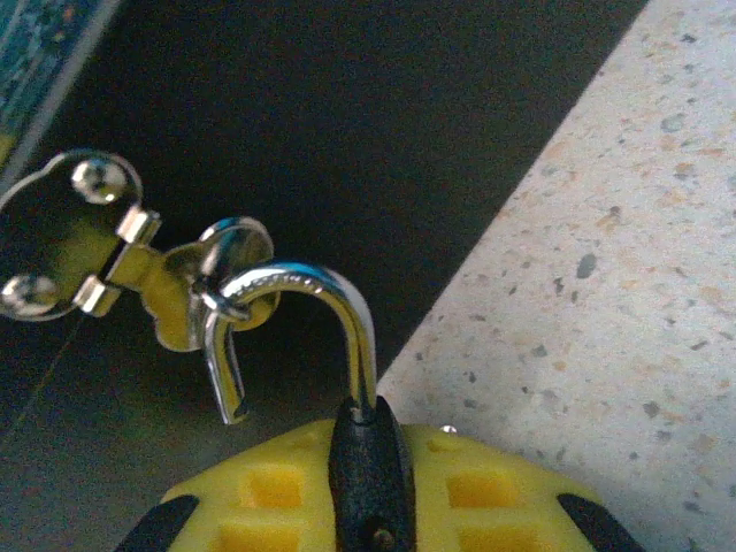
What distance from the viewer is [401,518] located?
62mm

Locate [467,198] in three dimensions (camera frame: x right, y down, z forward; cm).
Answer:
(2.1, -1.8, 9.8)

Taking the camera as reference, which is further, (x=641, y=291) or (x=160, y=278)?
(x=641, y=291)

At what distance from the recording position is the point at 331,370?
0.099 metres

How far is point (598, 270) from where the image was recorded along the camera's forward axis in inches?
3.56

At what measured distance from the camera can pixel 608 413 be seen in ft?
0.267

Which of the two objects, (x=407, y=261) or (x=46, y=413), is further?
(x=407, y=261)

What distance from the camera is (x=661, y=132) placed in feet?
0.301

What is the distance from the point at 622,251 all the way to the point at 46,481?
0.113 meters

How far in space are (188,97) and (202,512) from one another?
57 mm

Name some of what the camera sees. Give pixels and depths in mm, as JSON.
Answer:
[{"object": "metal hasp", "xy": [109, 236], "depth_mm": 57}, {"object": "padlock", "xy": [368, 443], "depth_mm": 71}]

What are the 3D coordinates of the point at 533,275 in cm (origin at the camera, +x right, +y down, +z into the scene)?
(3.6, -0.1, 9.8)

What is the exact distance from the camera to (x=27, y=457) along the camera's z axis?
0.071 m

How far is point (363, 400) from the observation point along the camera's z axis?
0.248ft

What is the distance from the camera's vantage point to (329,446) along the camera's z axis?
0.259ft

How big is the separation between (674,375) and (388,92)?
0.070m

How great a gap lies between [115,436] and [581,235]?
3.85 inches
